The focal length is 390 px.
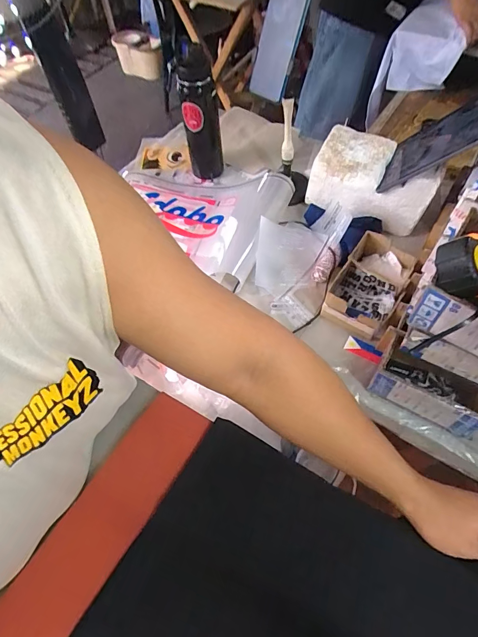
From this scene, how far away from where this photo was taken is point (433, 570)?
0.39m

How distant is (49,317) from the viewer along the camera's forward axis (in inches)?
8.88

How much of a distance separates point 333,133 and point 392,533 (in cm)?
75.3

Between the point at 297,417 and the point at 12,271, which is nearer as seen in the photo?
the point at 12,271

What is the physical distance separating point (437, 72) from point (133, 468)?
144.6cm

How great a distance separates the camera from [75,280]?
22.5 centimetres

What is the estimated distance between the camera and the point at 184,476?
1.486 feet

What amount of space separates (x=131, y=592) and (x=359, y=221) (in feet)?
2.40

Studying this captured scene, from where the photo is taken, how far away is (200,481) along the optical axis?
0.45 metres

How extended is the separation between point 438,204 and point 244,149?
1.650 feet

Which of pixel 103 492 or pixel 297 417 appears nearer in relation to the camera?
pixel 297 417

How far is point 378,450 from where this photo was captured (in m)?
0.39

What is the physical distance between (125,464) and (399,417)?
41.4cm

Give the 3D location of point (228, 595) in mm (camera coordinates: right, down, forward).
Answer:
(-11, 284, 396)

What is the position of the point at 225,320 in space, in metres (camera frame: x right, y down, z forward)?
(-0.011, 0.001, 0.313)

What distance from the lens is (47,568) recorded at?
41.7cm

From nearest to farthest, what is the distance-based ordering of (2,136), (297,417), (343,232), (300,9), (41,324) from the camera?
(2,136) < (41,324) < (297,417) < (300,9) < (343,232)

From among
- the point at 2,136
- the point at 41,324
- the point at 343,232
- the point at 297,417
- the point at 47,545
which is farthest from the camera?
the point at 343,232

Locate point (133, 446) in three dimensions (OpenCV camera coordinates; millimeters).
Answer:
(-129, 157, 474)

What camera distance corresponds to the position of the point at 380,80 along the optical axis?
129.6cm

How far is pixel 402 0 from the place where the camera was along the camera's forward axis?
4.230 ft

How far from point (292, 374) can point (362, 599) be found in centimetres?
24.4

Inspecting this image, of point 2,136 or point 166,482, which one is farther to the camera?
point 166,482
